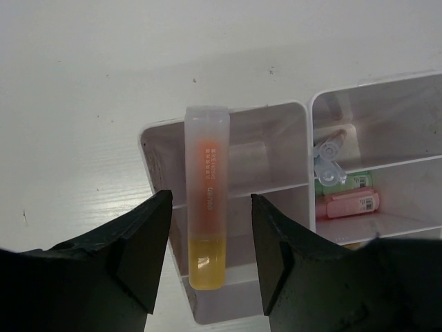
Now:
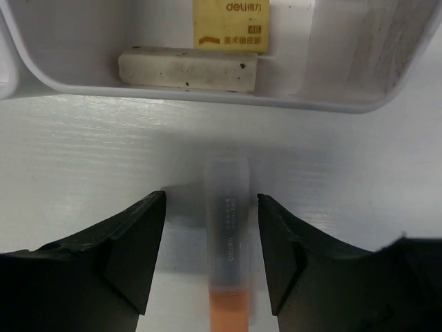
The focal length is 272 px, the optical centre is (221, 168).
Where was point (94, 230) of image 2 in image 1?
on the gripper
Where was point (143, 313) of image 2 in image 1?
on the gripper
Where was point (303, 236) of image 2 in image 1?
on the gripper
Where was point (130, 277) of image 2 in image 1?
on the gripper
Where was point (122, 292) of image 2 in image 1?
on the gripper
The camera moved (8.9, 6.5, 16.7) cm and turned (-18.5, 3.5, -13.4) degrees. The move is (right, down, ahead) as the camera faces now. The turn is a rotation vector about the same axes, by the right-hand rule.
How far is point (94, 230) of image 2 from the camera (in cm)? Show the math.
Same point in image 1: it moves with the camera, so can't triangulate
Depth ≈ 8.9 cm
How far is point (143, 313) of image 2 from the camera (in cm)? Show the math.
Same point in image 1: it moves with the camera, so can't triangulate
Depth ≈ 11.3 cm
